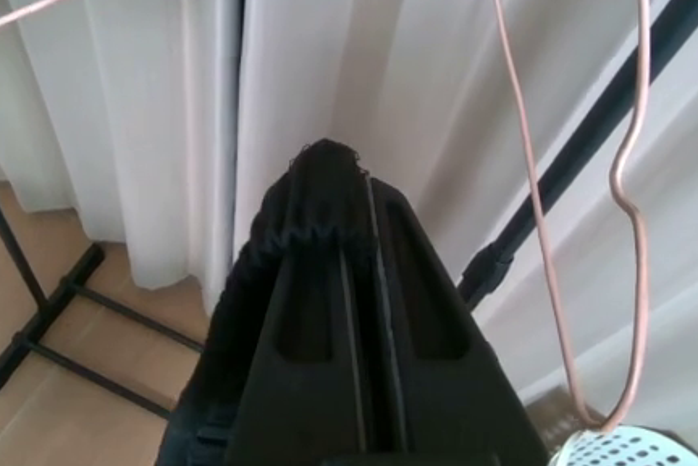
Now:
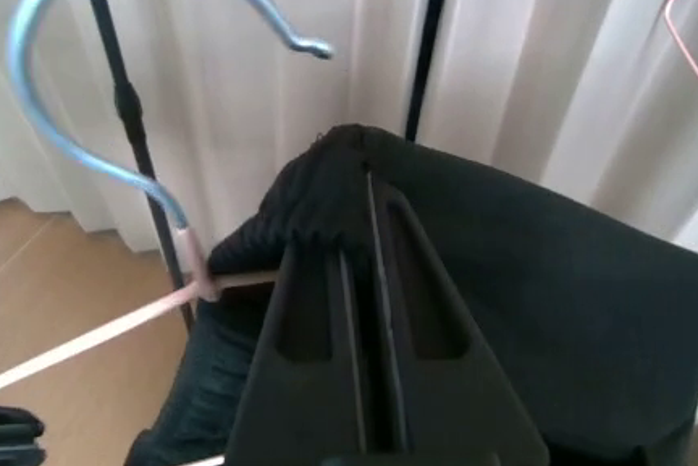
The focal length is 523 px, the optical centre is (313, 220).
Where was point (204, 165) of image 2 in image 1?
[35, 84]
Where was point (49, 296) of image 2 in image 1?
out of view
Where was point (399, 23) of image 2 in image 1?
out of view
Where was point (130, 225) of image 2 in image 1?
out of view
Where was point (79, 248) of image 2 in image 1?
out of view
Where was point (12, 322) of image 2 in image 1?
out of view
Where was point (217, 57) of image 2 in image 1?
out of view
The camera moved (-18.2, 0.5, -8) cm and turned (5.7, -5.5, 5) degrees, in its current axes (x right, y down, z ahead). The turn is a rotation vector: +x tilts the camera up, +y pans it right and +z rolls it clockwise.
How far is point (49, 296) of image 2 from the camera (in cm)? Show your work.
Match in image 1: out of view, so can't triangulate
Depth: about 134.4 cm
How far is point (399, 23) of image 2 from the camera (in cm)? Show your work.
Match in image 1: out of view, so can't triangulate
Depth: about 62.3 cm
